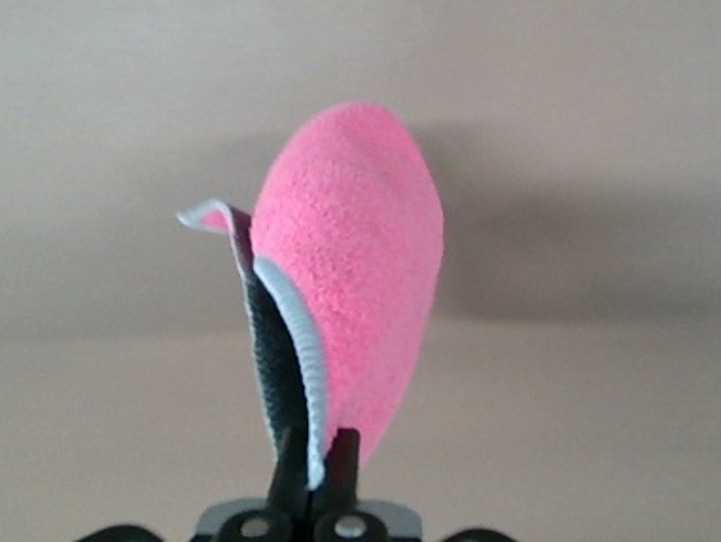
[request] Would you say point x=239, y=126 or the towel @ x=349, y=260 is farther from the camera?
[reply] point x=239, y=126
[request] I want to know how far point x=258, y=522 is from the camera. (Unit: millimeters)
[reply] 122
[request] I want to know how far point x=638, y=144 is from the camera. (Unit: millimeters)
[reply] 434
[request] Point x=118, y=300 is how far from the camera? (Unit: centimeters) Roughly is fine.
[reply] 51
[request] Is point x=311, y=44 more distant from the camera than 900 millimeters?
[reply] No.
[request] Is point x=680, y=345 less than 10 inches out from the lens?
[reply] No.
